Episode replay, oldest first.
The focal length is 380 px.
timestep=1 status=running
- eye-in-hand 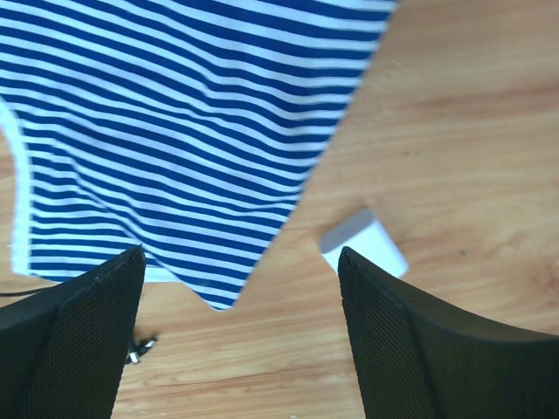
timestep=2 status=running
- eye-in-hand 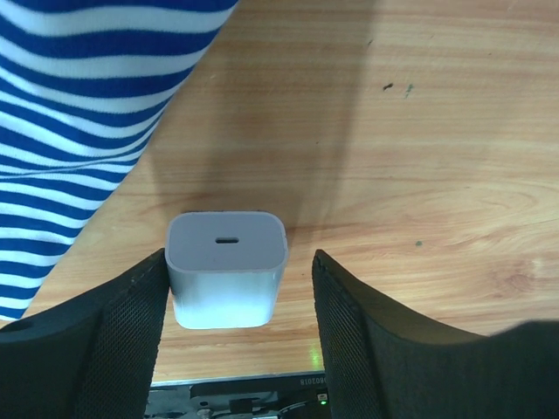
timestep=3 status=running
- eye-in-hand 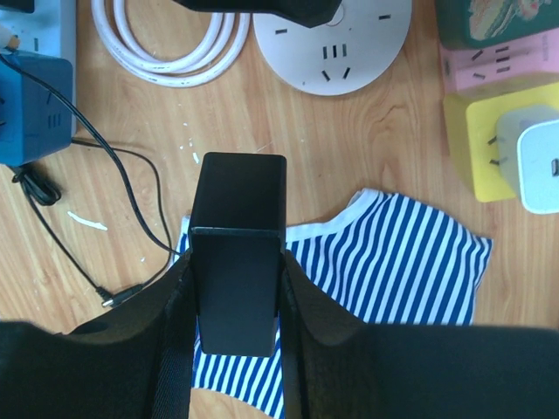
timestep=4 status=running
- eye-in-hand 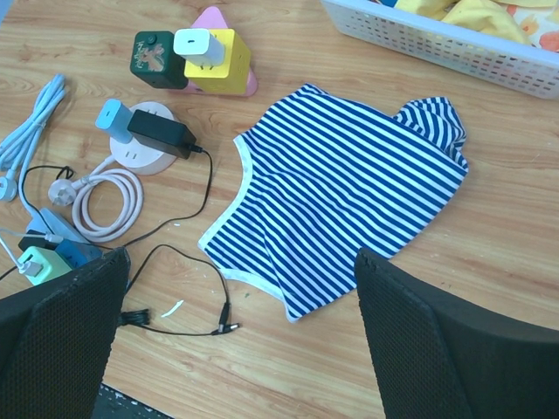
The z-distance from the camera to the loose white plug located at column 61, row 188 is four hundred ninety-eight millimetres.
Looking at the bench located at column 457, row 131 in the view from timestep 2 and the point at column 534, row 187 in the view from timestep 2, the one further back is the point at column 534, row 187 in the view from timestep 2.
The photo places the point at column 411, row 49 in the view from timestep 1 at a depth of two hundred twenty-seven millimetres.
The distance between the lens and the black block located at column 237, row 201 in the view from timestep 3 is one hundred eighteen millimetres.
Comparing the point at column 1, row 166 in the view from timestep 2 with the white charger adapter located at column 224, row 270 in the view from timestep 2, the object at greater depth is the white charger adapter located at column 224, row 270 in the view from timestep 2.
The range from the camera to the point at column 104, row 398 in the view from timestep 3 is fifty-one millimetres.
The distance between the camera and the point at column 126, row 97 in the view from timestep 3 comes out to two hundred seventy-two millimetres.
